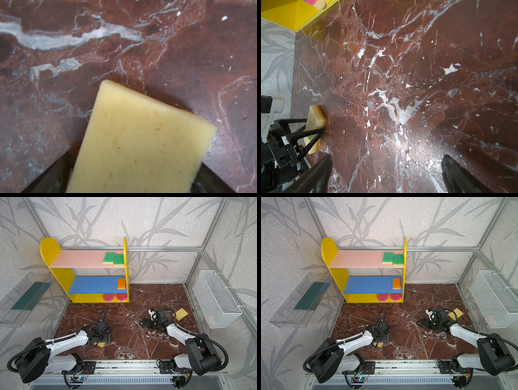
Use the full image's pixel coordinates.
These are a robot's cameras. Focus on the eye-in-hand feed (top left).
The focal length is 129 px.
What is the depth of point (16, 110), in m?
0.093
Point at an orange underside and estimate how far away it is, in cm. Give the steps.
Location: (135, 143)
Edge pixels: (82, 140), (195, 177)
Size in pixels = sqrt((195 - 82)**2 + (177 - 140)**2) = 119 px
Physical size ~ 6.7 cm
Depth = focal length * physical size / size in pixels = 129 * 6.7 / 119 = 7.3 cm
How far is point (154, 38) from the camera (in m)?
0.087
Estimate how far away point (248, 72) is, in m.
0.090
